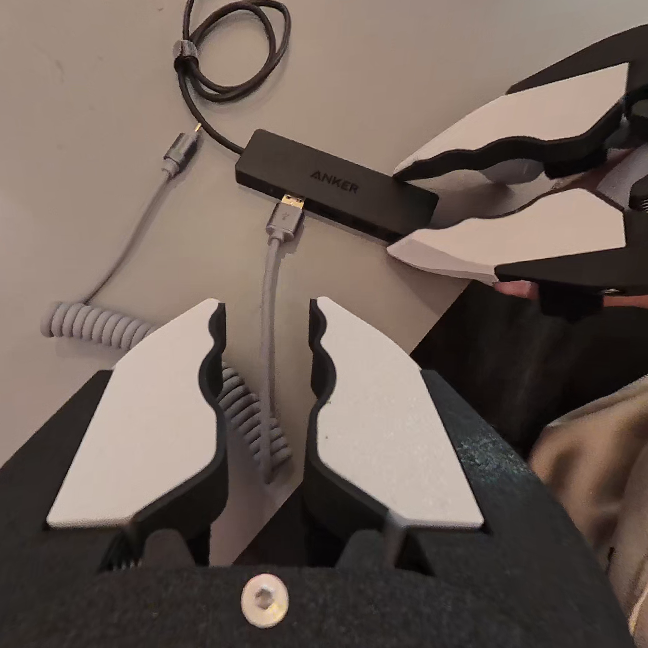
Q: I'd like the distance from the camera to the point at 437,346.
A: 37.2 cm.
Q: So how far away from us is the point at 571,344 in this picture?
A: 37.4 cm.
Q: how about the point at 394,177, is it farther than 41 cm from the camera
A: No.
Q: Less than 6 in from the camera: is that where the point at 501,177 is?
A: No.
